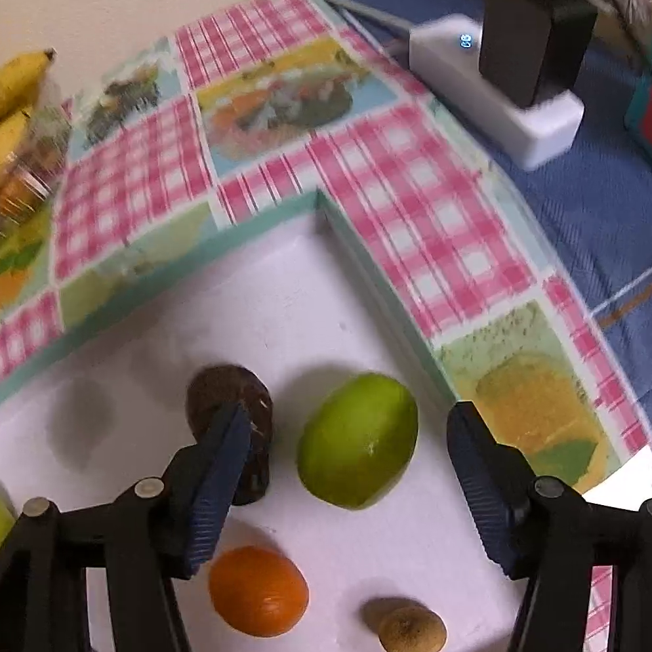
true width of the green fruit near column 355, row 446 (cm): 3.5
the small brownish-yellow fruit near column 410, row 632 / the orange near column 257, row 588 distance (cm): 5.9
